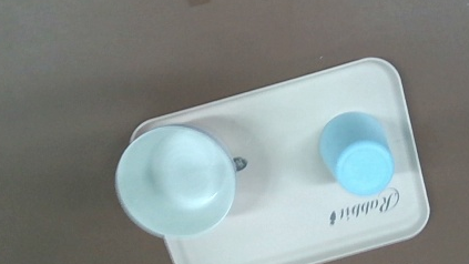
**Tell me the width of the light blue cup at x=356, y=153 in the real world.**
61 mm.

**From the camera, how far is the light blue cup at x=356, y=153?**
395 mm.

